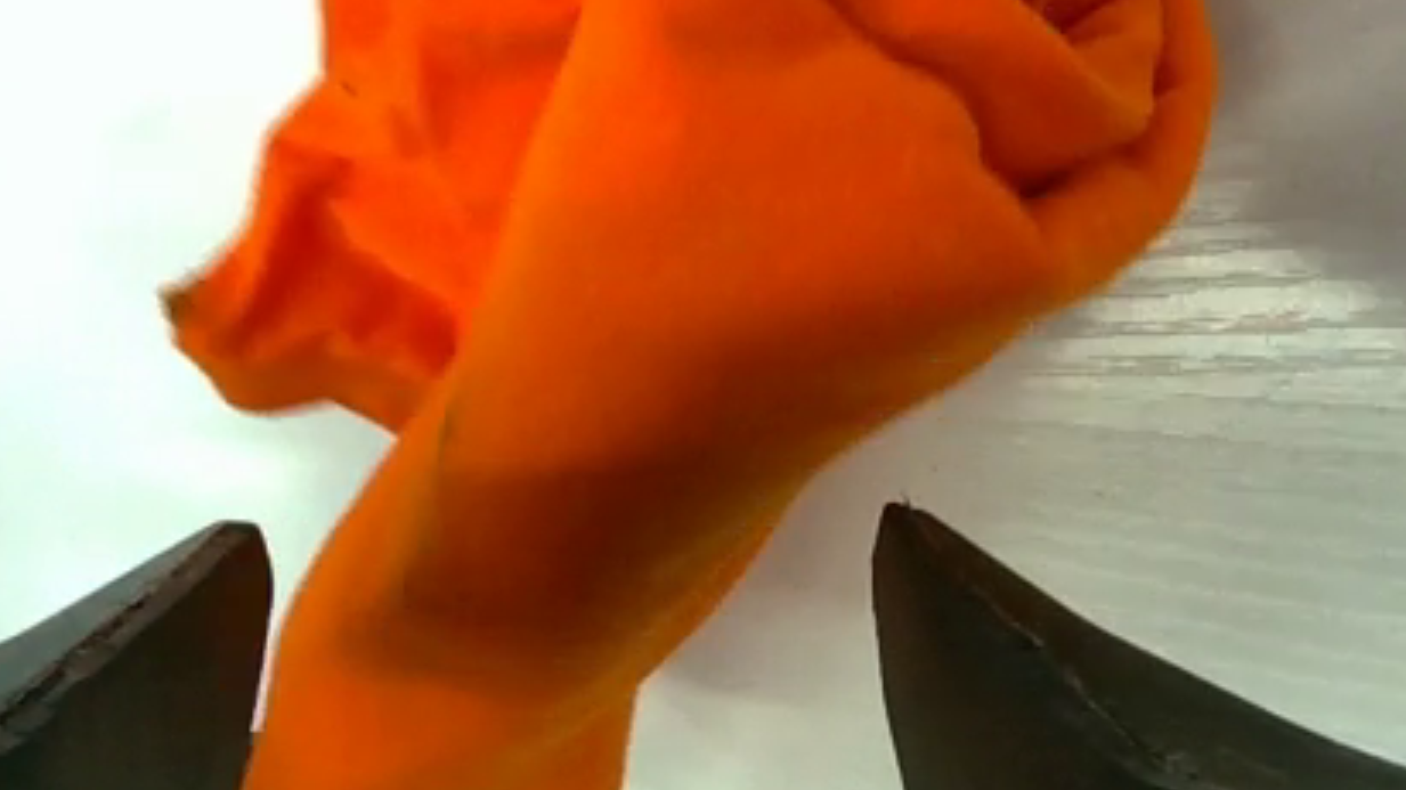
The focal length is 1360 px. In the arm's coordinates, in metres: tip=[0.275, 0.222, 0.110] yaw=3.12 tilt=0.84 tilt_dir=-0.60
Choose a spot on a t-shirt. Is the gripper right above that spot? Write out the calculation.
T-shirt: pixel (781, 90)
Going straight down, the gripper lands at: (568, 546)
Error right in the picture ~ 0.021 m
Error up in the picture ~ 0.052 m
Picture right, in the arm's axes = (cos(yaw), sin(yaw)) = (cos(3.12), sin(3.12)) = (-1.000, 0.022)
Picture up, in the arm's axes = (-sin(yaw), cos(yaw)) = (-0.022, -1.000)
Move = error right * picture right + error up * picture up = 0.021 * (-1.000, 0.022) + 0.052 * (-0.022, -1.000) = (-0.022, -0.052) m
Goal = tip + move = (0.275, 0.222) + (-0.022, -0.052) = (0.253, 0.170) m
Distance to move = sqrt((-0.022)**2 + (-0.052)**2) = 0.056 m
Lined up (within 0.02 m)? 0.056 >= 0.02, so no
